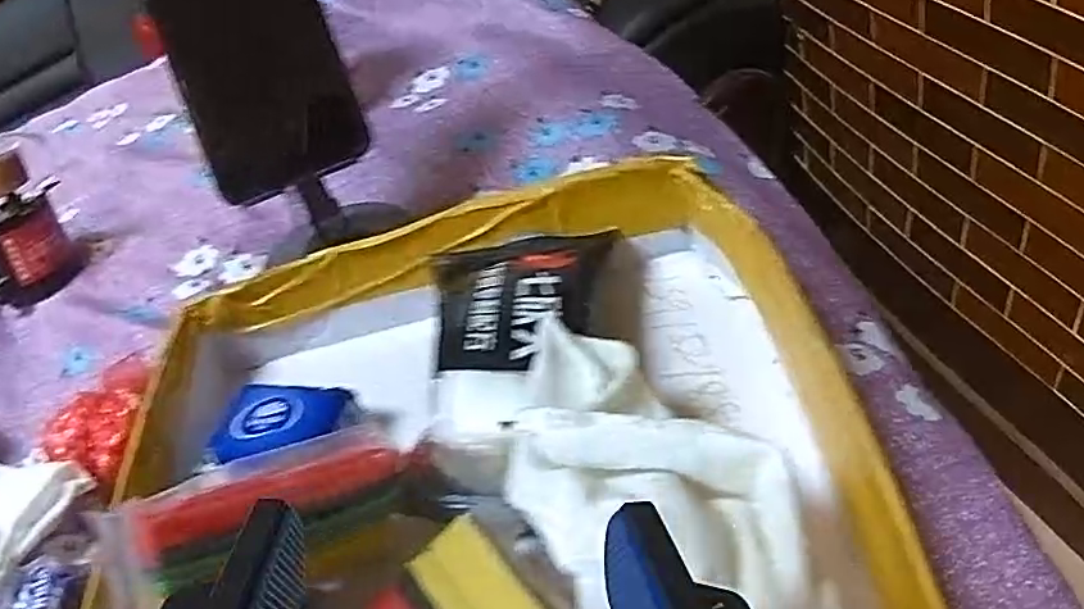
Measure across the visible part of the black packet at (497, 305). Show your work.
Actual span ~ 5.2 cm
Opposite edges: (437, 309), (591, 300)
Span in pixels = sqrt((591 - 437)**2 + (309 - 300)**2) = 154 px
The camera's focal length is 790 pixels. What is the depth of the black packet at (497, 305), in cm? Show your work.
Distance from the camera = focal length * actual span / span in pixels = 790 * 5.2 / 154 = 26.7 cm
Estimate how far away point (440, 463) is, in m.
0.234
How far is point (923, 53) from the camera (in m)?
0.788
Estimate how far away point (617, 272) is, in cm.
30.9
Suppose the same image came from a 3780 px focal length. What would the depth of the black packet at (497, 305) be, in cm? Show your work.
Distance from the camera = focal length * actual span / span in pixels = 3780 * 5.2 / 154 = 127.6 cm
